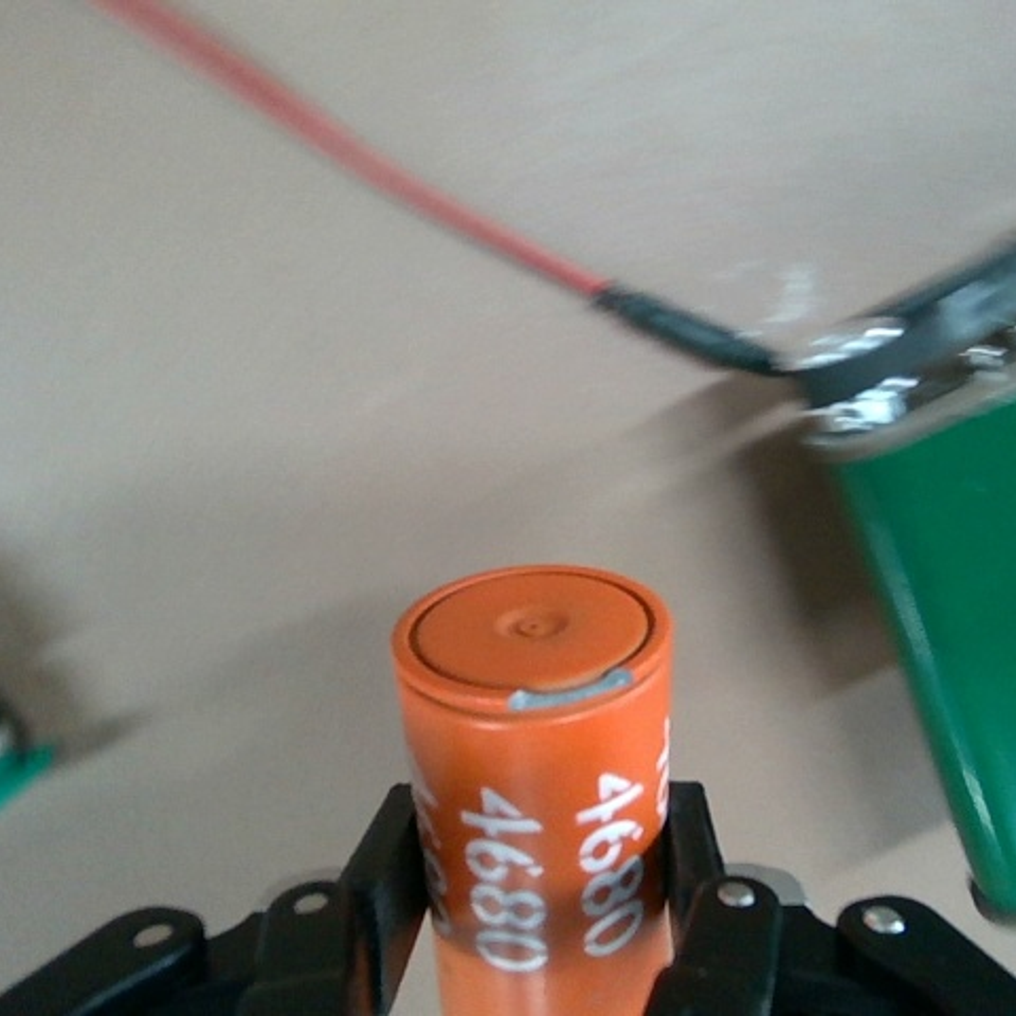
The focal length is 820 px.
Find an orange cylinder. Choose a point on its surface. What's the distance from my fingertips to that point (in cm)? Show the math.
Where the fingertips would meet: pixel (547, 827), depth ≈ 16.4 cm
Orange cylinder: pixel (534, 672), depth ≈ 12.1 cm
Forward = object depth − fingertip depth = 12.1 − 16.4 = -4.3 cm
Right of the fingertips ≈ 0.1 cm
Down from the fingertips ≈ -3.9 cm
Straight-line distance = √(forward² + right² + down²) = √((-4.3)² + 0.1² + (-3.9)²) = 5.8 cm
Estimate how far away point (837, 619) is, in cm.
28.0
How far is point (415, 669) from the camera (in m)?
0.124
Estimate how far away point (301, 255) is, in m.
0.226
